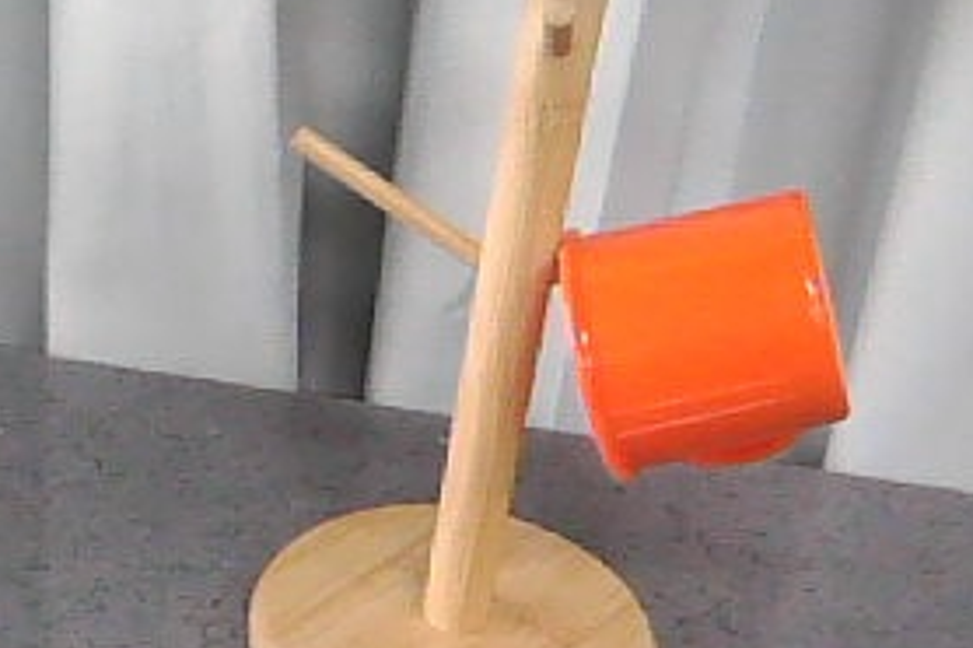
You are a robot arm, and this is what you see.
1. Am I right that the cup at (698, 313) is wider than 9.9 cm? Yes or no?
no
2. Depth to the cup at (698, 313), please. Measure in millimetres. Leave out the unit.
459
